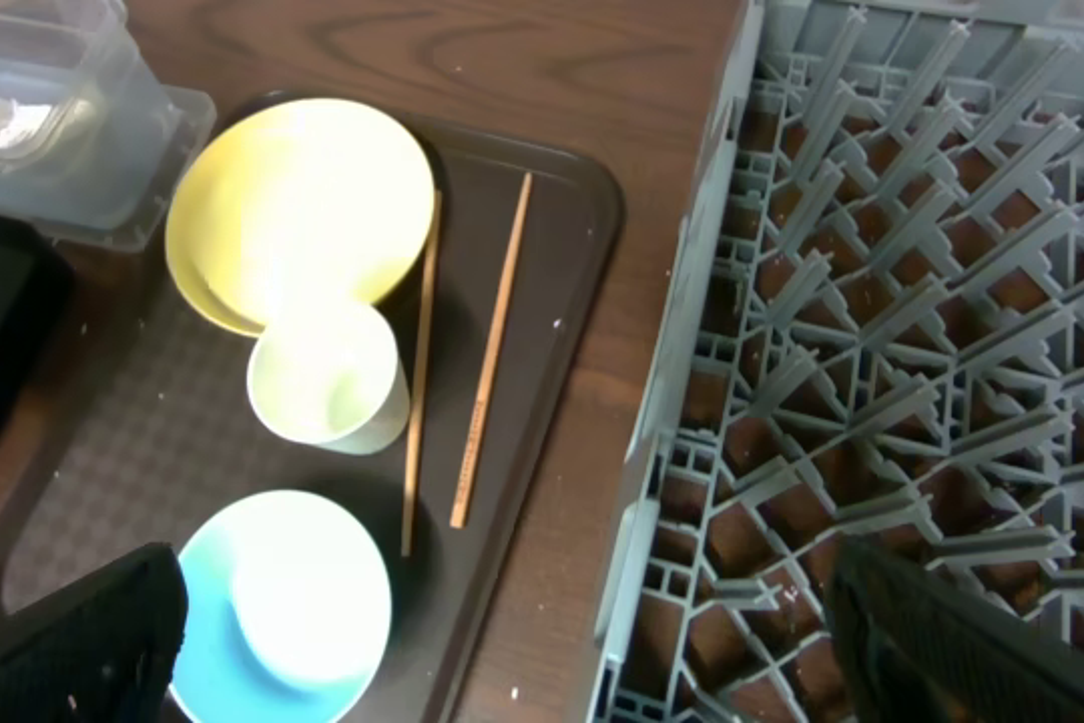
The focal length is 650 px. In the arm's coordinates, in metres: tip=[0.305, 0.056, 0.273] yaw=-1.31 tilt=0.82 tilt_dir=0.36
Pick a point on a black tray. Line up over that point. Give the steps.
Black tray: at (165, 452)
Going straight down, the gripper lands at: (546, 619)
Offset right in the picture ~ -0.235 m
Offset up in the picture ~ 0.096 m
Picture right, in the arm's axes = (cos(yaw), sin(yaw)) = (cos(-1.31), sin(-1.31)) = (0.258, -0.966)
Picture up, in the arm's axes = (-sin(yaw), cos(yaw)) = (0.966, 0.258)
Move = offset right * picture right + offset up * picture up = -0.235 * (0.258, -0.966) + 0.096 * (0.966, 0.258) = (0.032, 0.252) m
New position = tip + move = (0.305, 0.056) + (0.032, 0.252) = (0.337, 0.308) m
Length of the move = sqrt(0.032**2 + 0.252**2) = 0.254 m
Lined up before the move (within 0.02 m)? 0.254 >= 0.02, so no
